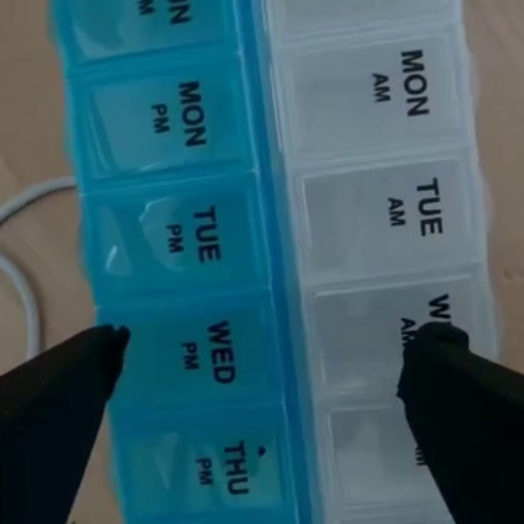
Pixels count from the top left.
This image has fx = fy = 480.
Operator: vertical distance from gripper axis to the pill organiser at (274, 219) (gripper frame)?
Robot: up: 0.03 m
